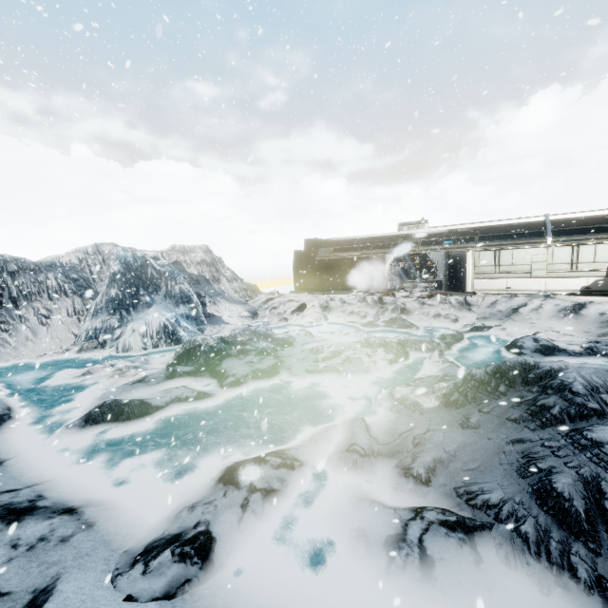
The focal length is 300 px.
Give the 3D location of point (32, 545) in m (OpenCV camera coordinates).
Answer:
(-3.67, 3.27, 4.11)

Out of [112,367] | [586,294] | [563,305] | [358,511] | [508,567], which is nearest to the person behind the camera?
[508,567]

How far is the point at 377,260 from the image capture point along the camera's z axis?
23.1 meters

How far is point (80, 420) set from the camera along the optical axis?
7848 mm

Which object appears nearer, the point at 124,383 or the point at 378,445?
the point at 378,445

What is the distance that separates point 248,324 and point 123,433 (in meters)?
11.0

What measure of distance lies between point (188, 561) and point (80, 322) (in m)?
18.2

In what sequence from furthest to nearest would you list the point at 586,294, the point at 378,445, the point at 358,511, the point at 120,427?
the point at 586,294
the point at 120,427
the point at 378,445
the point at 358,511

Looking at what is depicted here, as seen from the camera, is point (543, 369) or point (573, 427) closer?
point (573, 427)

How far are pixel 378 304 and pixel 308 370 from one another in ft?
34.0

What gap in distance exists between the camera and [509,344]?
1171cm

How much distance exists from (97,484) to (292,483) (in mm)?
3768

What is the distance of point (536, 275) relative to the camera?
1767 cm

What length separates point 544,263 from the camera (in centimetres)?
1738

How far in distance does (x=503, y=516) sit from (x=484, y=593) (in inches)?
41.3

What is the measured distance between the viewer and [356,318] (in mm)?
18266

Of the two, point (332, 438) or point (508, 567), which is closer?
point (508, 567)

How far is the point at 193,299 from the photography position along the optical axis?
20344 millimetres

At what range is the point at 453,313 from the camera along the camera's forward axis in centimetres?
1672

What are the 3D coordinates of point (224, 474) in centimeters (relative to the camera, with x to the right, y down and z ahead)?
(-145, 311, 554)

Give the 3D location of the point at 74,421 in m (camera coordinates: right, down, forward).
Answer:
(-6.04, 3.09, 8.00)

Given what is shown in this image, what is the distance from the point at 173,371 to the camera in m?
10.8

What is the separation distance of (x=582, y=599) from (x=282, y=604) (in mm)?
3354
